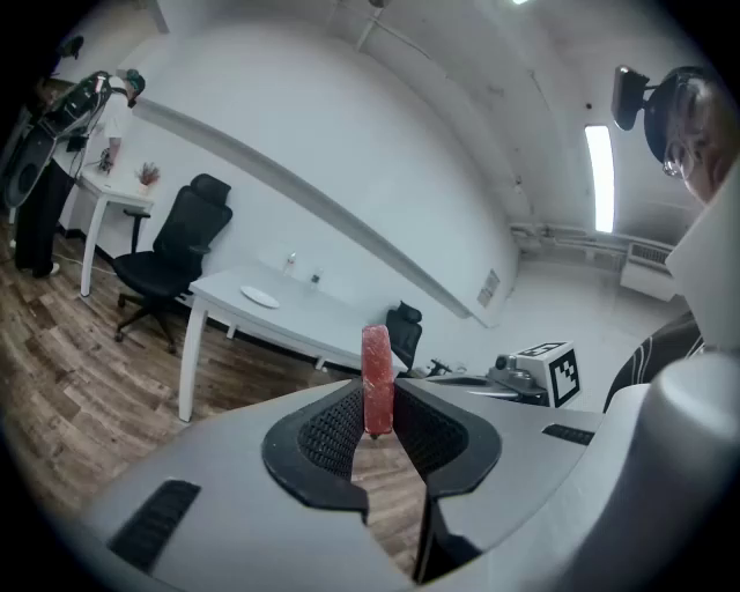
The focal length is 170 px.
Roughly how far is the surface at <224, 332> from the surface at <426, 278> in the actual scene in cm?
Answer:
Around 220 cm
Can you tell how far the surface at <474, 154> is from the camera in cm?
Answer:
Around 166 cm
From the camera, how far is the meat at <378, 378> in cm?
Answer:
Around 10 cm
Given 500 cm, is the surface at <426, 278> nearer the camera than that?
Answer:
Yes
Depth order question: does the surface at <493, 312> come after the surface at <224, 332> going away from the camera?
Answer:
Yes
